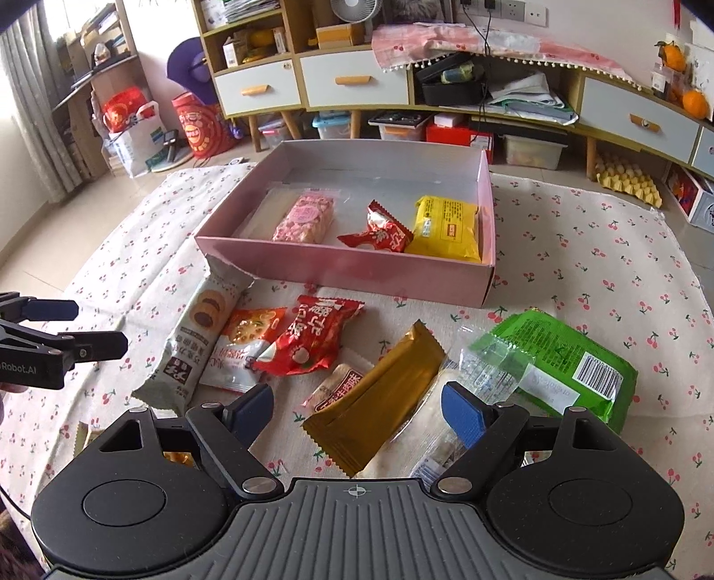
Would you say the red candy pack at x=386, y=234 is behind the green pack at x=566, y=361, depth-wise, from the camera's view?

yes

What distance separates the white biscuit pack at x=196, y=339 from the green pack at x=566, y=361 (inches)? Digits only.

9.5

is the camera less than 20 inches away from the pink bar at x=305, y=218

yes

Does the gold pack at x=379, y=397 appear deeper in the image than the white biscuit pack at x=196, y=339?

no

